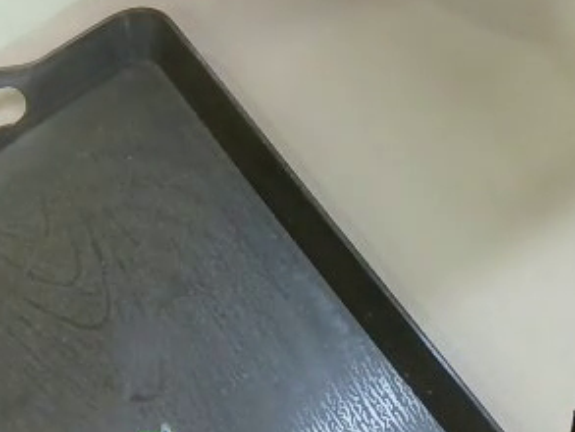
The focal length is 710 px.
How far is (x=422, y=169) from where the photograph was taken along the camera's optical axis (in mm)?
441

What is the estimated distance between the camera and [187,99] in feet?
1.430

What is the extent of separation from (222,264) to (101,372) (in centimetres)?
9.1

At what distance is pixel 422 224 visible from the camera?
0.428m

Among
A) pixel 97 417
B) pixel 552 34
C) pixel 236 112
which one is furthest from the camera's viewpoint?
pixel 552 34

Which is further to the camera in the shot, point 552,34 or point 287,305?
point 552,34

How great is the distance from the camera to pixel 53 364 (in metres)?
0.367

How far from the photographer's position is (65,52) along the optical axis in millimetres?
433

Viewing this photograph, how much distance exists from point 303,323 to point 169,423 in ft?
0.304

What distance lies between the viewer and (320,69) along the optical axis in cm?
45.6

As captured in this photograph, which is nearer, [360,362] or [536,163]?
[360,362]

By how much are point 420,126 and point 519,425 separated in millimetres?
197

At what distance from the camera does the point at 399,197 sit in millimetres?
432

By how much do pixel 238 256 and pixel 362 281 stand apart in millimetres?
72

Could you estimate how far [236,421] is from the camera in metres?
0.369

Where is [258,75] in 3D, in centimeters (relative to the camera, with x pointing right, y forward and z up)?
(-1.9, 44.9, 9.0)

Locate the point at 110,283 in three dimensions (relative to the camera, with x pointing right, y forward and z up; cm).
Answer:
(-9.8, 38.6, -3.7)

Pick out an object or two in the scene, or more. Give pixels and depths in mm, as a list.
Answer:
- empty dark brown handled tray (144, 346): 377 mm
